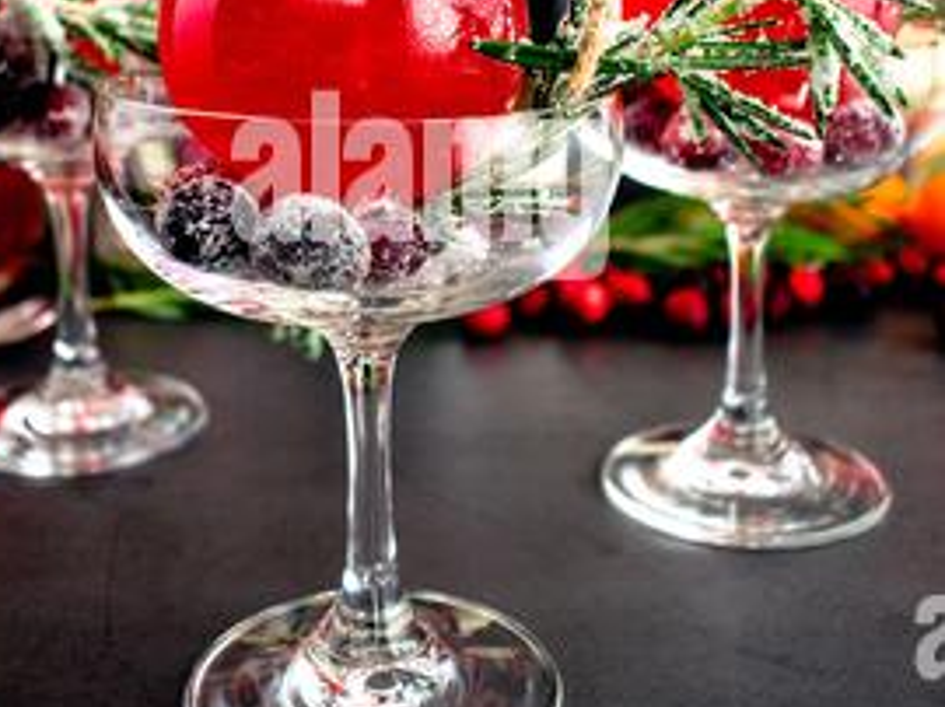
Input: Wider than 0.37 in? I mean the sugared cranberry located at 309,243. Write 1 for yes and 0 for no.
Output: 1
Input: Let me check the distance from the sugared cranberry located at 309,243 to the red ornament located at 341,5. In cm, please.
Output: Just about 4.3 cm.
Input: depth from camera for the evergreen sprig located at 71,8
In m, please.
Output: The evergreen sprig located at 71,8 sits about 0.602 m away.
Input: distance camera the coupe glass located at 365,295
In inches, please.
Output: About 18.5 in from the camera.
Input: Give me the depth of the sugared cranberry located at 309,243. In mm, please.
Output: 461 mm from the camera.
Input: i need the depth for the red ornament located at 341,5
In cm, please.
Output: Somewhere near 46.3 cm.
